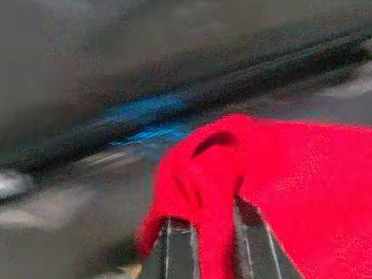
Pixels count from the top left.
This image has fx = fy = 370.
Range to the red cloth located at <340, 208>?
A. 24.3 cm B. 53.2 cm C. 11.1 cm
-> C.
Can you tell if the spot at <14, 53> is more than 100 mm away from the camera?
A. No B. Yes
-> B.
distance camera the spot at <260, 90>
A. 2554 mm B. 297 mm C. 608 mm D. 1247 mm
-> B.
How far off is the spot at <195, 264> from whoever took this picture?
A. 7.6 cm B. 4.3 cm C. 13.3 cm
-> A.
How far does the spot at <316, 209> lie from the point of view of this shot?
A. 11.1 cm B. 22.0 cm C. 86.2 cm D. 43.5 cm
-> A.
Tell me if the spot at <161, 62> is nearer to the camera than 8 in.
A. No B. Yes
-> A.
